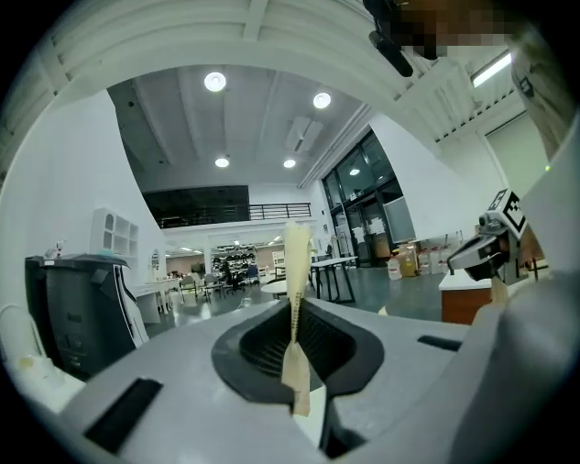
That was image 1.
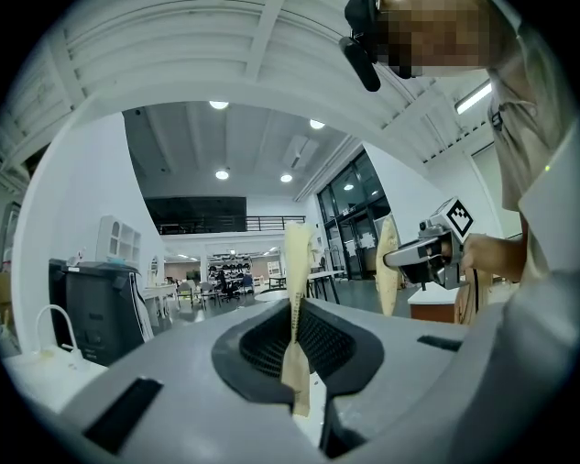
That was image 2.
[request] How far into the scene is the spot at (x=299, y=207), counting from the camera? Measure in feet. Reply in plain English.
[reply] Maybe 26.4 feet.
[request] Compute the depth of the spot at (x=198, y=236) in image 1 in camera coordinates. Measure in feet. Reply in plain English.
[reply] Somewhere near 17.3 feet.
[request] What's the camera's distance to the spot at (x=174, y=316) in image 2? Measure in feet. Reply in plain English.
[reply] The camera is 8.0 feet from the spot at (x=174, y=316) in image 2.
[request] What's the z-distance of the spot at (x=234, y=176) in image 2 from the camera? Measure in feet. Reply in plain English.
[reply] Approximately 21.8 feet.
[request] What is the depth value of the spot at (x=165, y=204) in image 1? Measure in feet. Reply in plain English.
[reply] The depth is 19.5 feet.
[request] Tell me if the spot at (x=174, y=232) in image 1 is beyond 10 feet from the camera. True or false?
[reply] True
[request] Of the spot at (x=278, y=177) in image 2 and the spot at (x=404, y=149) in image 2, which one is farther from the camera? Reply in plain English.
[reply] The farther one is the spot at (x=278, y=177) in image 2.
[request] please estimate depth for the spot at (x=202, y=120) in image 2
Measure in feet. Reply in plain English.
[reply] Looks like 12.4 feet.
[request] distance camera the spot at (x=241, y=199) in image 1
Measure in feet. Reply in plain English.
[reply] Its depth is about 23.1 feet.
